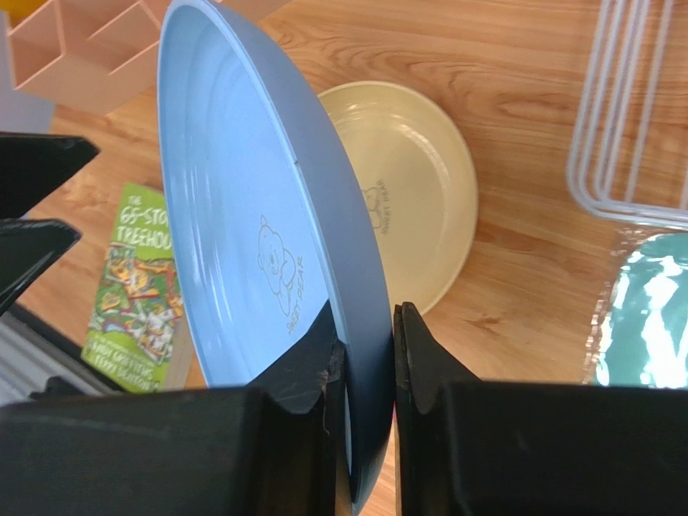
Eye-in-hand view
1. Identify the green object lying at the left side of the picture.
It is a book with a green illustrated cover.
2. What depth would a depth sensor at the camera report for the surface at x=495, y=314? I need it in centimetres.
32.6
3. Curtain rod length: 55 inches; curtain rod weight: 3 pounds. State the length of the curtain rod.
The curtain rod is 55 inches long.
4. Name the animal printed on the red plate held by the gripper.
The held plate is blue; it shows a bear.
5. Find the depth of the surface at x=375, y=270. I need it in centimetres.
10.7
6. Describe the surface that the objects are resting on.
The objects are on a light brown surface with a wood-grain pattern.
7. Tell me the distance between the surface at x=495, y=314 and the light blue plate at x=236, y=194. I need it in centimetres.
20.6
